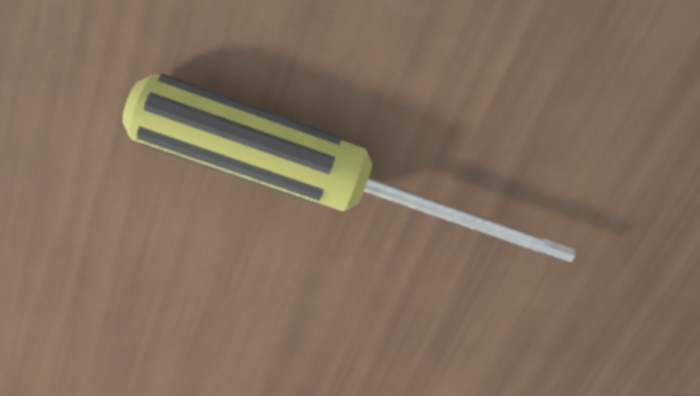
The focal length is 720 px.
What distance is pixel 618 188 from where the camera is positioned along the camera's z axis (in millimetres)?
199

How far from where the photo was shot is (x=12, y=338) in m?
0.243

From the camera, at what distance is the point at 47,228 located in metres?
0.222

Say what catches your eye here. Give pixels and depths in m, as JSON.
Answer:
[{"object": "screwdriver", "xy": [280, 153], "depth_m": 0.183}]

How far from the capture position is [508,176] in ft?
0.656

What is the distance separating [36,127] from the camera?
0.206 meters

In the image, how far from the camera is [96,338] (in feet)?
0.788

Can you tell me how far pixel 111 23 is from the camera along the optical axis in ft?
0.623

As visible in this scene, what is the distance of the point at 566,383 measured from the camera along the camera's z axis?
0.233 meters
